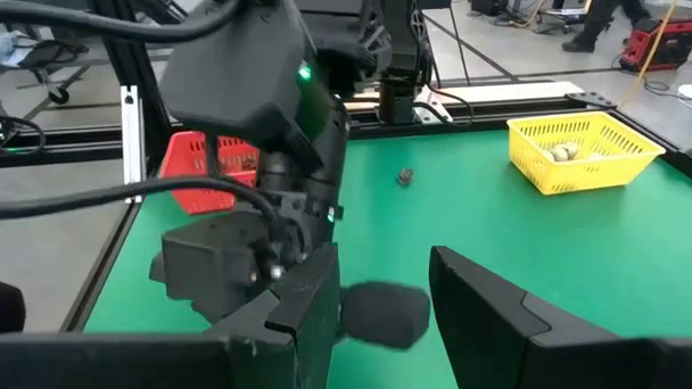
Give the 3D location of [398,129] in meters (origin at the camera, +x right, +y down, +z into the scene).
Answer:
(0.084, -0.103, 0.582)

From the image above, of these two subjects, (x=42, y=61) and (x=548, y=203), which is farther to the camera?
(x=42, y=61)

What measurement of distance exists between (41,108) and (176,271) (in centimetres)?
311.2

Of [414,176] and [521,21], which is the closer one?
[414,176]

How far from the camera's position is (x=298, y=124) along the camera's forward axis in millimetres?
187

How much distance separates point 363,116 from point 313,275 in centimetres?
54.8

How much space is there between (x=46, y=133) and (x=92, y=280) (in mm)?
325

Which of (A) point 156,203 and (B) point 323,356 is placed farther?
(A) point 156,203

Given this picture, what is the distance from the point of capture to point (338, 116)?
0.762 feet

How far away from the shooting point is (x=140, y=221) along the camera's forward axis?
433mm

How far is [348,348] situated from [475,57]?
141.25 inches

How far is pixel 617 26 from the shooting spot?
406.9cm

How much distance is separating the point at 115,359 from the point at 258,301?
1.42 inches

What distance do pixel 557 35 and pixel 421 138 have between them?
425.3cm

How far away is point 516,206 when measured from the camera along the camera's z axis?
44.8 cm

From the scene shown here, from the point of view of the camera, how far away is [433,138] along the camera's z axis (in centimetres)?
58.3

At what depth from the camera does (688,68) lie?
3097 millimetres

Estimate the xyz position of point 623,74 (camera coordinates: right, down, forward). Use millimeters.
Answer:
(2277, -986, 2972)

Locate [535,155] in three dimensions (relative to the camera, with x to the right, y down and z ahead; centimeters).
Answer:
(23.7, -4.9, 45.7)

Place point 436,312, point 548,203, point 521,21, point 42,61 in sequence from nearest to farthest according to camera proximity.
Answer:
point 436,312, point 548,203, point 42,61, point 521,21

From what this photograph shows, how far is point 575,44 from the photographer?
3.536 metres

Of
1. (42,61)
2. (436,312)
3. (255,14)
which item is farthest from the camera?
(42,61)

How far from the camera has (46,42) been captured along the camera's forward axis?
2174 mm
